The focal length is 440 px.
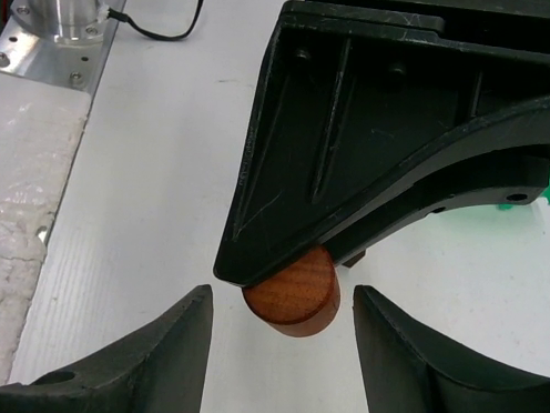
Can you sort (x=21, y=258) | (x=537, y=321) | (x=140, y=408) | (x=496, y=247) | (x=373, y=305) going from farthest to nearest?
(x=496, y=247) → (x=537, y=321) → (x=21, y=258) → (x=373, y=305) → (x=140, y=408)

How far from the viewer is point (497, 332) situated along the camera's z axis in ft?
1.374

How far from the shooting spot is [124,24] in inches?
18.33

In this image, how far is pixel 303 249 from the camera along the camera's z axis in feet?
0.433

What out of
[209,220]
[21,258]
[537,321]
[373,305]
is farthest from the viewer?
[537,321]

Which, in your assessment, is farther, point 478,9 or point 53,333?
point 53,333

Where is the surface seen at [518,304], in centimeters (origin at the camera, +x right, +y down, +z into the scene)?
(25.9, 10.4, 44.6)

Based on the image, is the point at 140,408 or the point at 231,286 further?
the point at 231,286

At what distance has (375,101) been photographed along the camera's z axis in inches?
5.31

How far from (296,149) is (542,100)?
70mm

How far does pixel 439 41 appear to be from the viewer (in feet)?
0.404

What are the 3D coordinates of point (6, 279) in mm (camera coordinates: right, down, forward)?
(-181, 49, 296)

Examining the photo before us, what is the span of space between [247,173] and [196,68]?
1.174 feet

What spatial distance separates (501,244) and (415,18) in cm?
42.8

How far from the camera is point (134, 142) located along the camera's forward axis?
389mm

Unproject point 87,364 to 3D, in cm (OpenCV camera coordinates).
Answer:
(-3.5, 3.0, 8.1)

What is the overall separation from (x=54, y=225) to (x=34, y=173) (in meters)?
0.047

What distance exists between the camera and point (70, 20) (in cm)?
41.4

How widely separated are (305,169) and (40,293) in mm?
246

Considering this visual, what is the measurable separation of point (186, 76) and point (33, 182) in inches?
7.34

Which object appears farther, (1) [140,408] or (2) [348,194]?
(2) [348,194]

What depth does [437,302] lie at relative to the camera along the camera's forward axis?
0.408 m

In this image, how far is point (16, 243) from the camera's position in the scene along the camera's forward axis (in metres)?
0.311
